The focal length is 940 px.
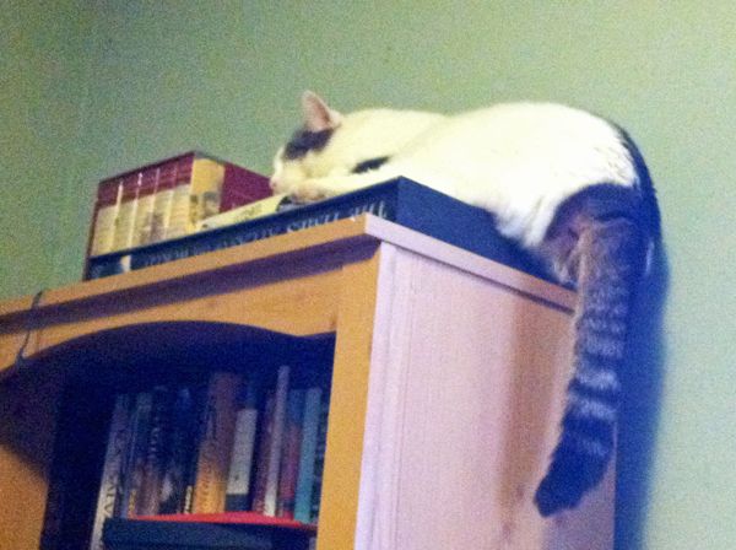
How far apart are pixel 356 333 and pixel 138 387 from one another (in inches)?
28.3

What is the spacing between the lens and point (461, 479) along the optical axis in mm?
802

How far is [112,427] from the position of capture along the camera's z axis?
1.30m

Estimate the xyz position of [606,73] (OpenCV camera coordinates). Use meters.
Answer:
(0.29, -0.24, 1.14)

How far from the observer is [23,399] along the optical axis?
1.31 m

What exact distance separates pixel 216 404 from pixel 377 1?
0.69 metres

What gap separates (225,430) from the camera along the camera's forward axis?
112 cm

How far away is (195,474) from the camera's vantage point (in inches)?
44.3

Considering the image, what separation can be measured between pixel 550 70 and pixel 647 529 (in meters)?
0.57

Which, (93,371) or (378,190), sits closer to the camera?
(378,190)

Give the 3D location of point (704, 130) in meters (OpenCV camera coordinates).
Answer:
(0.37, -0.16, 1.04)

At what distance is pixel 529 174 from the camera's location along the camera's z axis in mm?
938

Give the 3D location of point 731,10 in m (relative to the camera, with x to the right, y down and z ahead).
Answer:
(0.41, -0.29, 1.04)

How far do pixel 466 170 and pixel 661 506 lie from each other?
403mm

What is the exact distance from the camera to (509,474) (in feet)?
2.79

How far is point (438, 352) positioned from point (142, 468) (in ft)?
1.89

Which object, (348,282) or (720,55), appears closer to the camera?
(348,282)

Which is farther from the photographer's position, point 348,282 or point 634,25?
point 634,25

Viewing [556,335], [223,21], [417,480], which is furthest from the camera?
[223,21]

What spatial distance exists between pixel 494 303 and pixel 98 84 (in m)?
1.31

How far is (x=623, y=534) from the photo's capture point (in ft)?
3.25

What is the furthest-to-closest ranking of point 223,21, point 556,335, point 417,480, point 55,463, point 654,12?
point 223,21 → point 55,463 → point 654,12 → point 556,335 → point 417,480

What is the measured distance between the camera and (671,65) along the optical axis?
108cm
